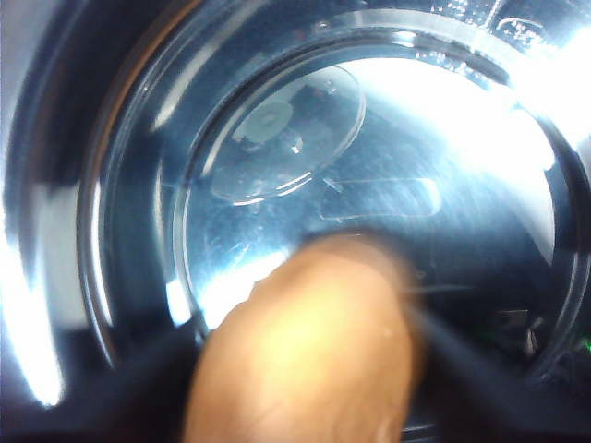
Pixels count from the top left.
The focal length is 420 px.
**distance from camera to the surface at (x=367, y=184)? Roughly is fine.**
roughly 15 centimeters

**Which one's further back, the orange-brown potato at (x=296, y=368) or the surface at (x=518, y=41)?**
the surface at (x=518, y=41)

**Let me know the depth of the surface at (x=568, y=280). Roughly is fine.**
roughly 12 centimeters

